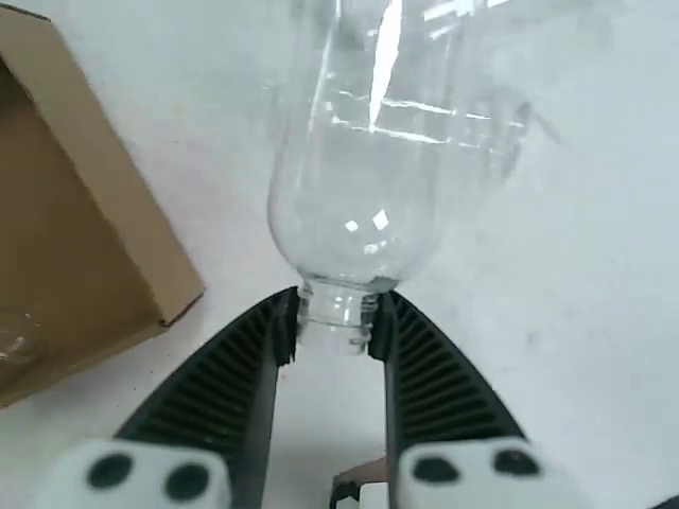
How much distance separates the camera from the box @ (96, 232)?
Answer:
about 0.272 m
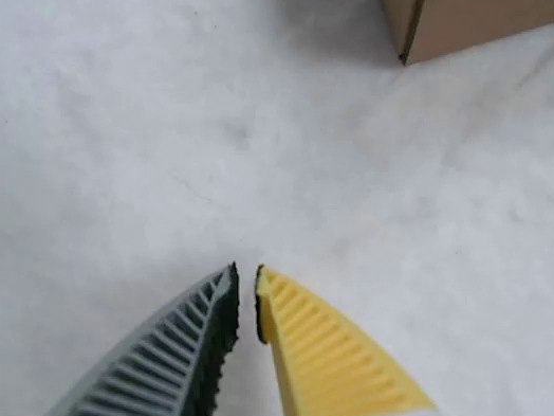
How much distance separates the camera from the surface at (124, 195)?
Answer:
about 0.154 m
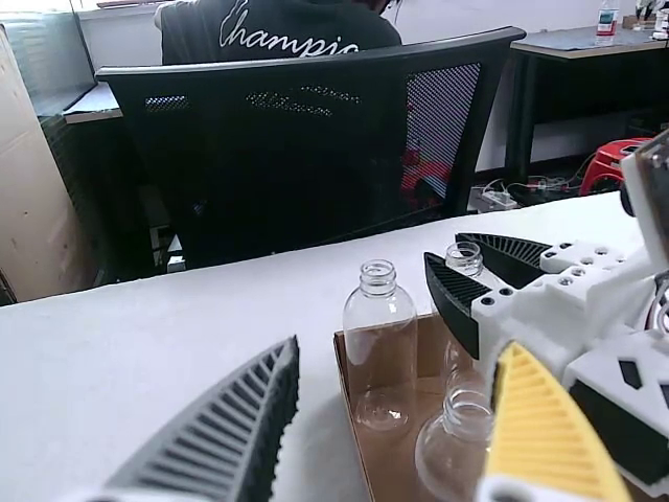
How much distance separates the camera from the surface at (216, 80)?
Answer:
about 0.591 m
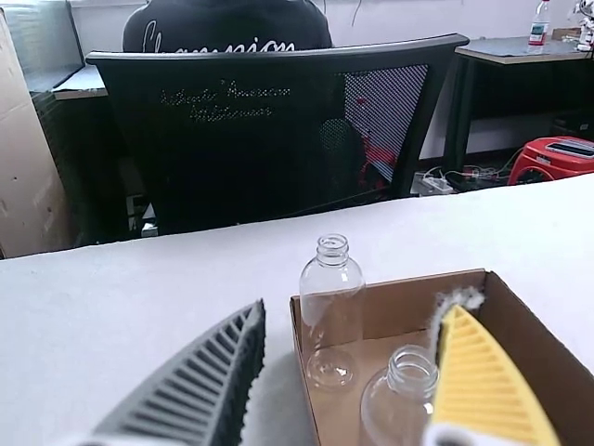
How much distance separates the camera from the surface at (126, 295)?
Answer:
about 0.463 m
